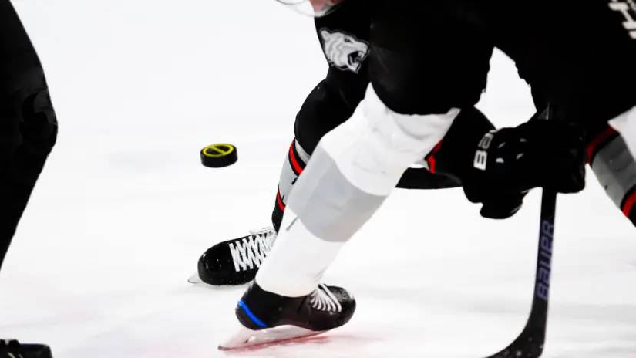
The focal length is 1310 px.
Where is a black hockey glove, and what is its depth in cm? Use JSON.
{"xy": [524, 165], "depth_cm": 245.5}
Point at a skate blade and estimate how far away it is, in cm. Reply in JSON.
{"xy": [265, 337], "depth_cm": 301.6}
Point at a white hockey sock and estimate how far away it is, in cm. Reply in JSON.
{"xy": [345, 190], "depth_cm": 261.7}
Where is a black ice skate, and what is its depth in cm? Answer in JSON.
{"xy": [288, 315], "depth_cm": 291.2}
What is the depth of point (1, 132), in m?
2.62
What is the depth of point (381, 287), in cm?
335.6
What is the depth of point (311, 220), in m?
2.68
